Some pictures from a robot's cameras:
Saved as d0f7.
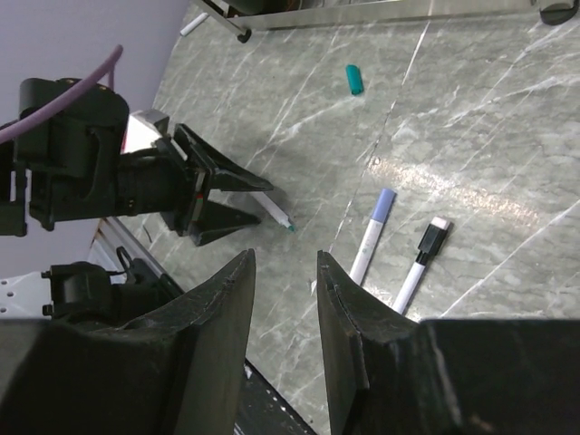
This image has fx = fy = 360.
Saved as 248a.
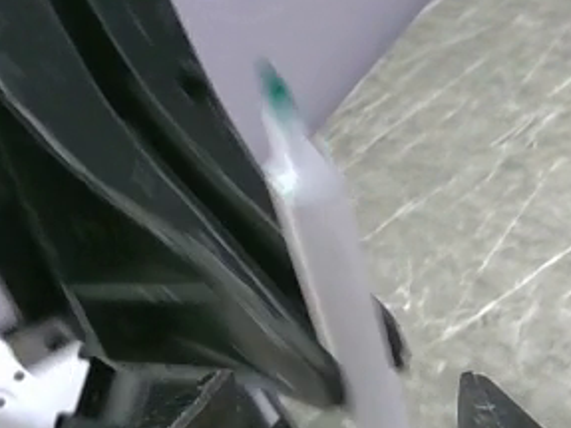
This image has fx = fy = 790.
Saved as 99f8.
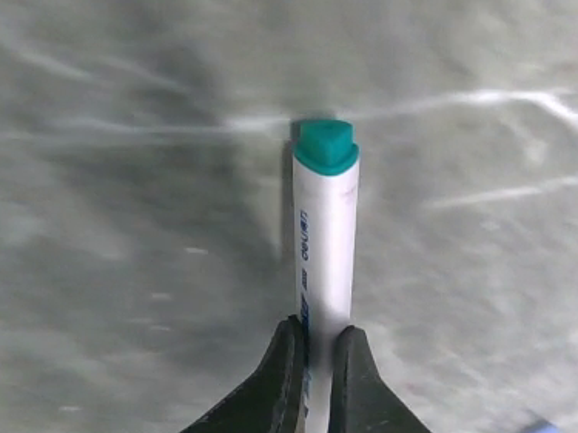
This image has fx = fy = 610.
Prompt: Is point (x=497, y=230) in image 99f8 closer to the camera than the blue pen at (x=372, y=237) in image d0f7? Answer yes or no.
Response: yes

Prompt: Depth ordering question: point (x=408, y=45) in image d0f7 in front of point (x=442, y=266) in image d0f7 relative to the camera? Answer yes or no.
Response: no

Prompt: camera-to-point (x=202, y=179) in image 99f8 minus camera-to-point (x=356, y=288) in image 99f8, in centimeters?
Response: -4

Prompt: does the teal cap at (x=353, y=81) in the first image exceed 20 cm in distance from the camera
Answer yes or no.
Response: yes

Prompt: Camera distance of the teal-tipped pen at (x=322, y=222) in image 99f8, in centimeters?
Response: 12

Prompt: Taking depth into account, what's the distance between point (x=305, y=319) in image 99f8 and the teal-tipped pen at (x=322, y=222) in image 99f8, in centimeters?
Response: 3

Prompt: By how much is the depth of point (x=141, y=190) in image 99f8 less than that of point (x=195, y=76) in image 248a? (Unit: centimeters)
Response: 7

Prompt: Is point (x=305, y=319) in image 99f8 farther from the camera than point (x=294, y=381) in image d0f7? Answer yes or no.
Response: no

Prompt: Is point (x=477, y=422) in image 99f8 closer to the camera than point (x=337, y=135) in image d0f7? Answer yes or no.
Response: yes

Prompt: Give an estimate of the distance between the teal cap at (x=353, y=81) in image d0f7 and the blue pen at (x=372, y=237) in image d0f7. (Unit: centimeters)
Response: 16

